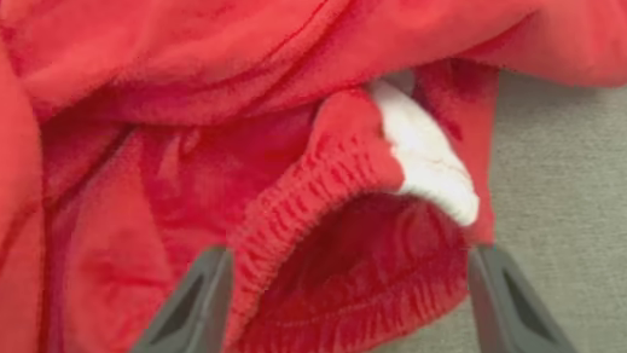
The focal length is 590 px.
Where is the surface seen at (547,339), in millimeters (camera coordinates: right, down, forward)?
(34, 23, 80)

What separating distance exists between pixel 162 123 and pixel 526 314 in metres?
0.101

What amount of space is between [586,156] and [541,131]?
0.019 meters

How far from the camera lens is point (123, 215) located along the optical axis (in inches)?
5.69

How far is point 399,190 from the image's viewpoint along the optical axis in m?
0.120

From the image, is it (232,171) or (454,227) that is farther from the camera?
(232,171)

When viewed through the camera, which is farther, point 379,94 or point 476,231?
point 379,94

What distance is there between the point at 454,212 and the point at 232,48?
0.063 m

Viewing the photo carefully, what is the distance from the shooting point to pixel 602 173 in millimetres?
208

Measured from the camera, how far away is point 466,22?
152 mm

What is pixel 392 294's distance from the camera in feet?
0.455

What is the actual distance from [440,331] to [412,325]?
29 mm

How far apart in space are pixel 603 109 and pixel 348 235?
0.465 ft

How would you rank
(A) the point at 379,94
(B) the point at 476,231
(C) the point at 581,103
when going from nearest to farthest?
(B) the point at 476,231 < (A) the point at 379,94 < (C) the point at 581,103

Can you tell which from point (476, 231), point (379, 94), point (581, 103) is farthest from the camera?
point (581, 103)

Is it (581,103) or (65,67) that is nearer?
(65,67)

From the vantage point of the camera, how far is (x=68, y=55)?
0.452 feet

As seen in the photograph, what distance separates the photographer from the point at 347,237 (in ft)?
0.472

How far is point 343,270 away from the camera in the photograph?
14.5 cm

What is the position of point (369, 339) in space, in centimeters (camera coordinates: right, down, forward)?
(1.4, 3.9, 13.6)

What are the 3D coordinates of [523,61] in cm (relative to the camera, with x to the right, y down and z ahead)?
(6.4, -3.5, 17.7)

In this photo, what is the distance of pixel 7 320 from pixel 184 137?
0.209ft

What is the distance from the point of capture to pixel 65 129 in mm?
149
